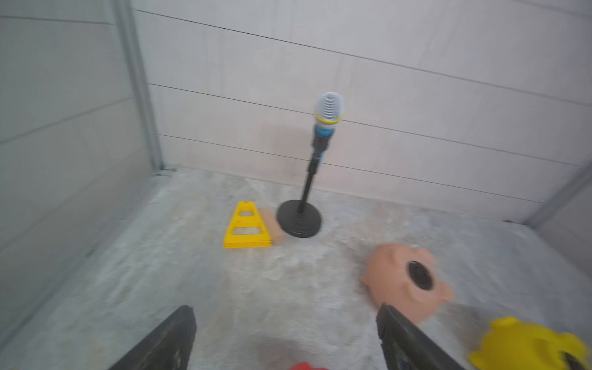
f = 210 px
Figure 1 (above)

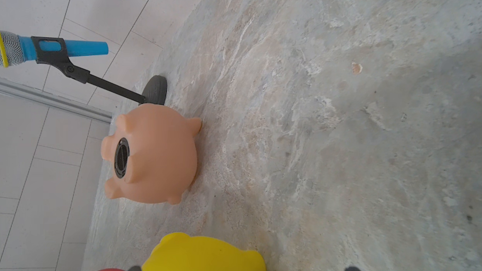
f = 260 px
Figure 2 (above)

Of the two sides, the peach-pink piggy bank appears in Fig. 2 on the left.
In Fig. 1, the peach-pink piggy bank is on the right.
